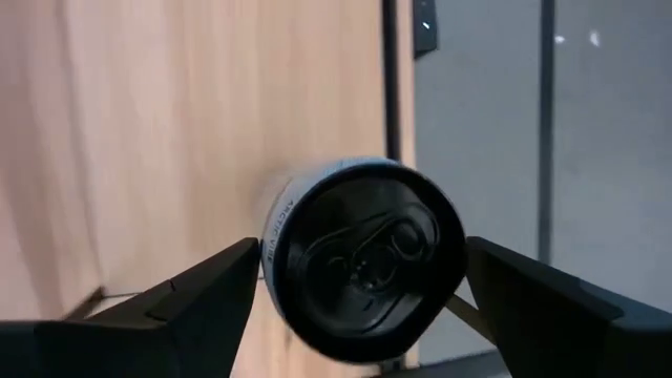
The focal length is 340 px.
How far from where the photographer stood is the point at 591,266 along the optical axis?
1.559m

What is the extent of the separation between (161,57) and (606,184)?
1841mm

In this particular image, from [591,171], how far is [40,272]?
181.7cm

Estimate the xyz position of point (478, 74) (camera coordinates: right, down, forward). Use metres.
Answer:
(0.545, -0.442, 1.269)

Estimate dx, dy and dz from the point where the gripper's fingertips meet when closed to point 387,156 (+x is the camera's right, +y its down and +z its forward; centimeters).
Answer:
(3.2, -4.6, 15.8)

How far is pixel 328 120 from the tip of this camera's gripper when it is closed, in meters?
0.153

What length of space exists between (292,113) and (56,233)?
0.641ft

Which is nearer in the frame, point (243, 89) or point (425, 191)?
point (425, 191)

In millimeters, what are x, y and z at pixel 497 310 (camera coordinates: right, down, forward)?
(43, 31, 89)

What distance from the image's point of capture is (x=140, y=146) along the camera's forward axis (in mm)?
215

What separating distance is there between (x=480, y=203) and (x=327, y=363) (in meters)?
1.183

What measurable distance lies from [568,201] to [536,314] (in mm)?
1687

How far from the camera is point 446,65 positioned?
1.231 m

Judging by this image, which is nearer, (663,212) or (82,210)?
(82,210)

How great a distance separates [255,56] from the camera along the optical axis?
22.8 centimetres

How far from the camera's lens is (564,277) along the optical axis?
7.4cm

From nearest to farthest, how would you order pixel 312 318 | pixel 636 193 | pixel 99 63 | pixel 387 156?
pixel 312 318 → pixel 99 63 → pixel 387 156 → pixel 636 193

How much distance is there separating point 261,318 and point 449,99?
1164 millimetres

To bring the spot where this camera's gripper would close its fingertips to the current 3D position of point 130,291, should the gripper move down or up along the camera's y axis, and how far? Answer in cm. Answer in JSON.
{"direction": "down", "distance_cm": 4.7}

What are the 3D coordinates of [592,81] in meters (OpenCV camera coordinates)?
(1.088, -0.463, 1.409)

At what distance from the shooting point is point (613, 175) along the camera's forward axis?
149.7 cm

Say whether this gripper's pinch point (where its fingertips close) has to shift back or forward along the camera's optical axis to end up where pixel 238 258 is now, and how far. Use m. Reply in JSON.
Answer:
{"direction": "back", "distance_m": 0.022}

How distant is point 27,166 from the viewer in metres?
0.239

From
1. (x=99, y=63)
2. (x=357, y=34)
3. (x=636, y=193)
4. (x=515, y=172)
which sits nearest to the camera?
(x=99, y=63)

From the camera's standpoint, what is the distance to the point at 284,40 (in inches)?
9.15

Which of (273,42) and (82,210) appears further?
(82,210)

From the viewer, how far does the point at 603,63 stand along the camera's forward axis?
1.411m
